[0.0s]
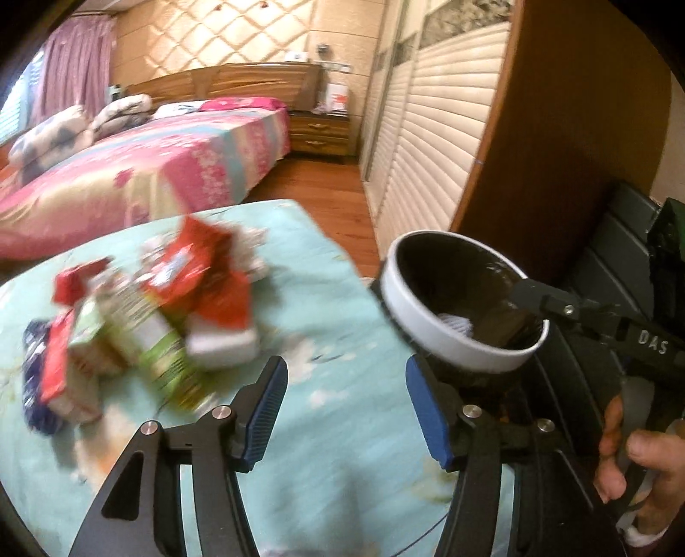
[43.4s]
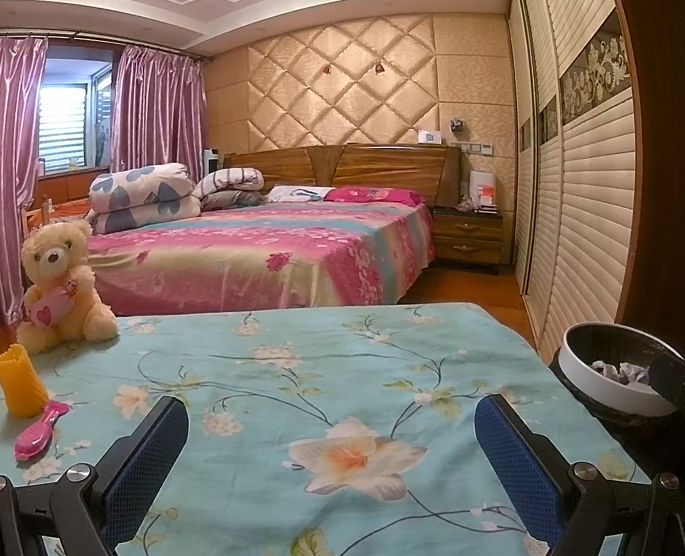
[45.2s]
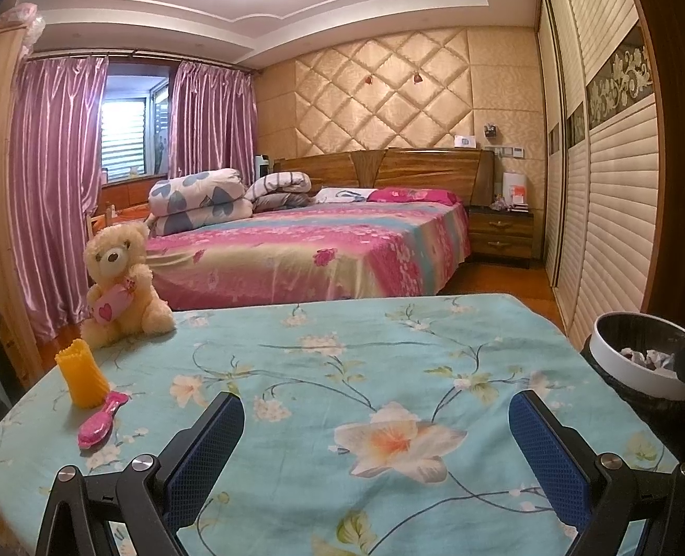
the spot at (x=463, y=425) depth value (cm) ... 24.8
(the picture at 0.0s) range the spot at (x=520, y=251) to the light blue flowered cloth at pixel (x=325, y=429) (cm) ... 51.2
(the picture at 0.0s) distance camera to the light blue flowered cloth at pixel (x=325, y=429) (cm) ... 15.8
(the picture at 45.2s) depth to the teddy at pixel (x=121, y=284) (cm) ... 49.5
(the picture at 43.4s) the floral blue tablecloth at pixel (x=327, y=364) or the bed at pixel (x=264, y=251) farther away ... bed
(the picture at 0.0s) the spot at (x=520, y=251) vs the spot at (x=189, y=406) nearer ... spot at (x=189, y=406)
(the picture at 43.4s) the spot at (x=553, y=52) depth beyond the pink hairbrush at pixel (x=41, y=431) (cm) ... 64.8
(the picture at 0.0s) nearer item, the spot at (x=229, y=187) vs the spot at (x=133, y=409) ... spot at (x=133, y=409)
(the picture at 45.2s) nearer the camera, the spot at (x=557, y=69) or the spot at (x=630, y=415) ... spot at (x=630, y=415)
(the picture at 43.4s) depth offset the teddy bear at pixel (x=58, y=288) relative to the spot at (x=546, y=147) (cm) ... -93.5
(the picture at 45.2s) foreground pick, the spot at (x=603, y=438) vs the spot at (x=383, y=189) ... spot at (x=603, y=438)
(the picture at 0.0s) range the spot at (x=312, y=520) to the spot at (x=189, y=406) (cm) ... 10.3
